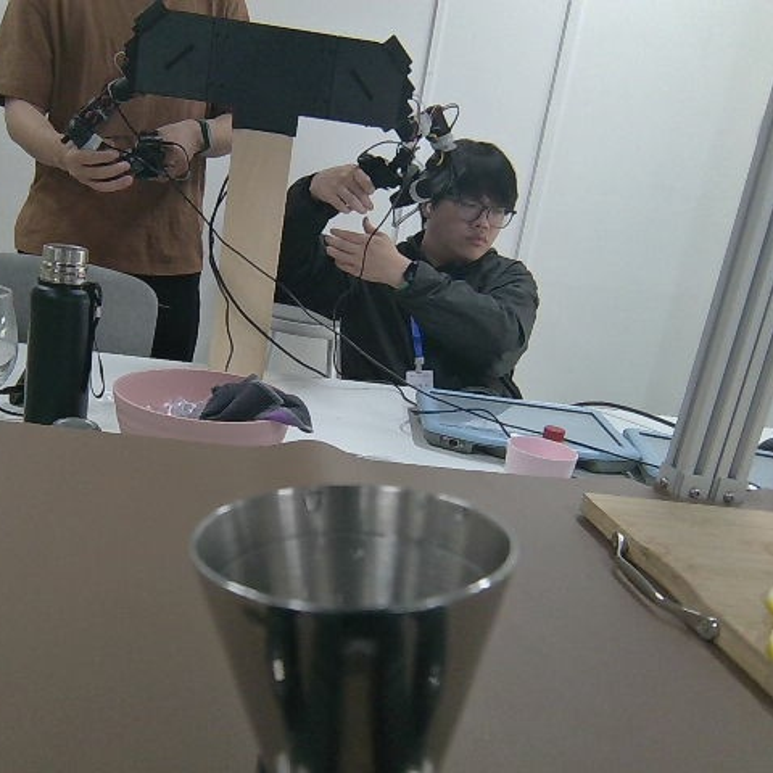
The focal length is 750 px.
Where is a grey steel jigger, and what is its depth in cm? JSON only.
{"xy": [355, 595], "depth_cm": 22.1}
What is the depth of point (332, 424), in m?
1.083
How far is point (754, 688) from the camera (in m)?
0.393
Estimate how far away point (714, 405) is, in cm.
63.2
